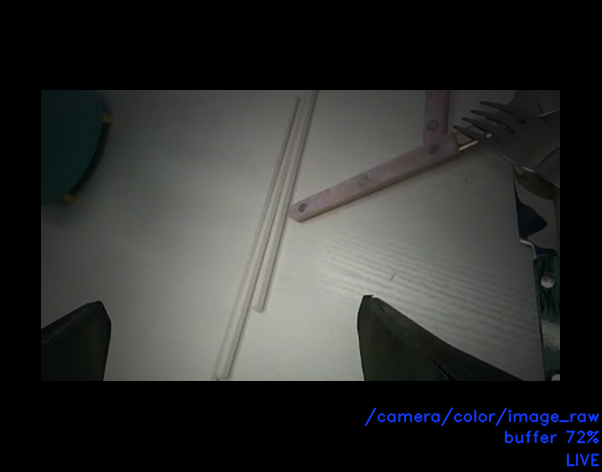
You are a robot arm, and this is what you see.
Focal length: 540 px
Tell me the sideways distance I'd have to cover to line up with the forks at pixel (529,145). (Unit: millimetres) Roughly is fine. right 141
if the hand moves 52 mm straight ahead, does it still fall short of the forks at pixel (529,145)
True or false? true
